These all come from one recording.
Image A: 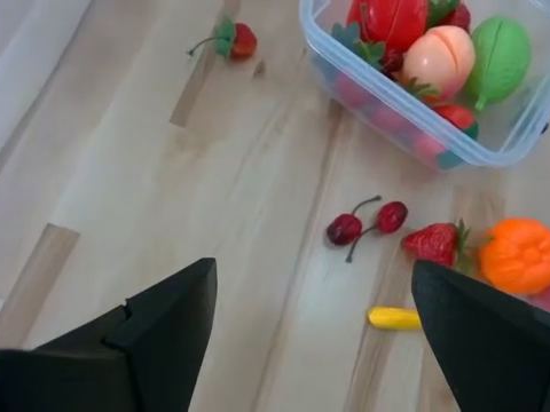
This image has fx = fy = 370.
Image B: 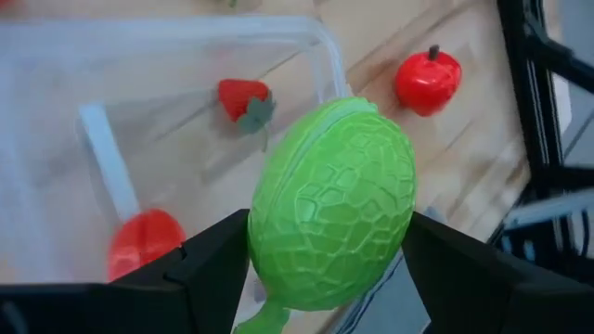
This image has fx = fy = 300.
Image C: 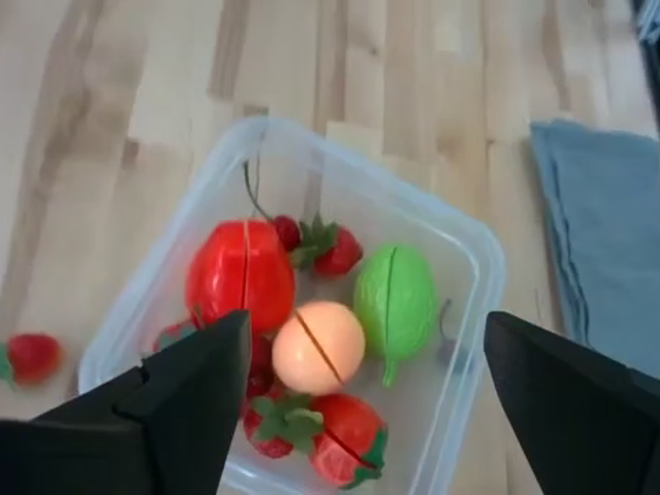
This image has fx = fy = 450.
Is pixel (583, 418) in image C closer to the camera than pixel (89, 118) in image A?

Yes.

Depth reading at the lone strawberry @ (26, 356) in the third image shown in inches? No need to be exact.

9

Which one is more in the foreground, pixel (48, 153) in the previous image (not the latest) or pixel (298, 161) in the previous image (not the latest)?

pixel (298, 161) in the previous image (not the latest)

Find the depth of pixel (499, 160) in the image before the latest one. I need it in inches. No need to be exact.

17

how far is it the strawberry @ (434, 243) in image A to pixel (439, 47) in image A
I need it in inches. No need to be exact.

5

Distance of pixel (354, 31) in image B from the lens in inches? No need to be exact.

11

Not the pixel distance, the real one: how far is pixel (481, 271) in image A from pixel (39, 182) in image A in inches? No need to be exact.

12

